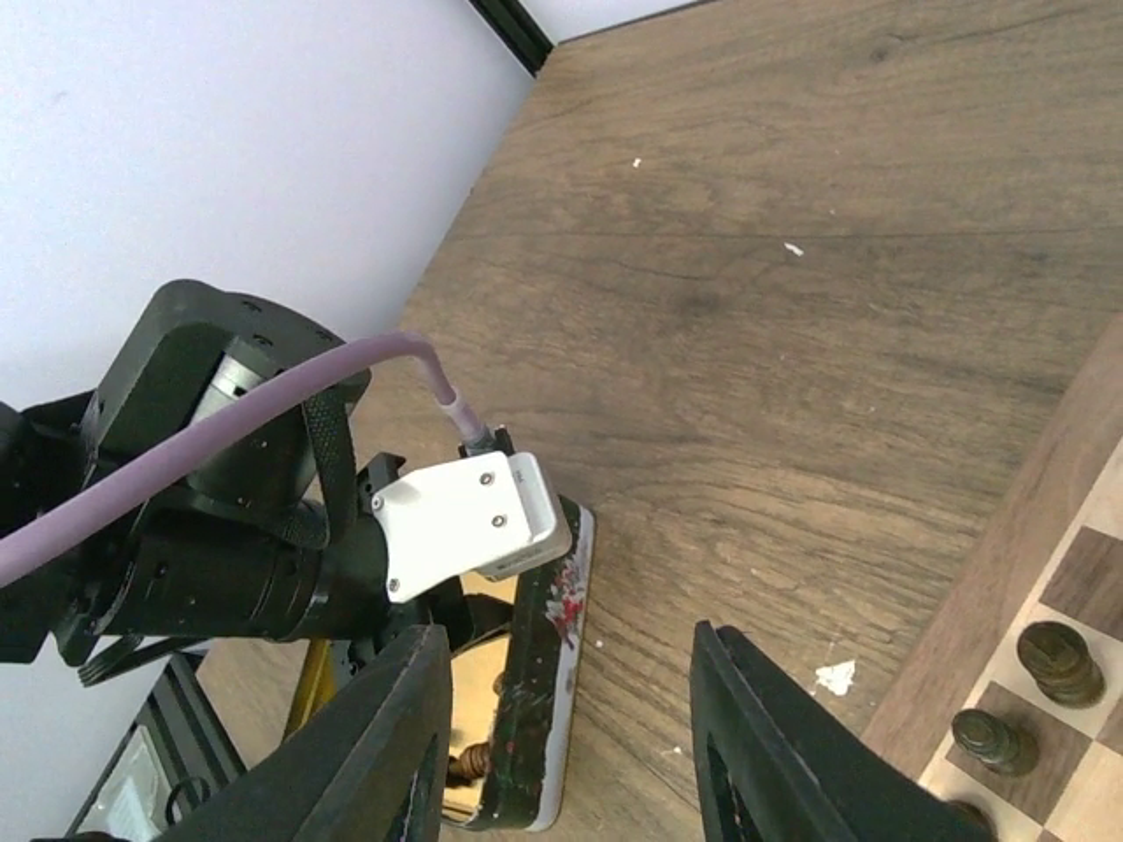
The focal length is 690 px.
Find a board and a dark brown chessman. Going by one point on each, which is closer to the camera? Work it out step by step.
Board: pixel (1062, 579), depth ≈ 22.9 cm
Dark brown chessman: pixel (1055, 656), depth ≈ 18.1 cm
Depths: 18.1 < 22.9
Answer: dark brown chessman
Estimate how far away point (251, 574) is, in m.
0.246
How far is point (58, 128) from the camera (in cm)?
52.2
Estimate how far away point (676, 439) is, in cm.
38.9
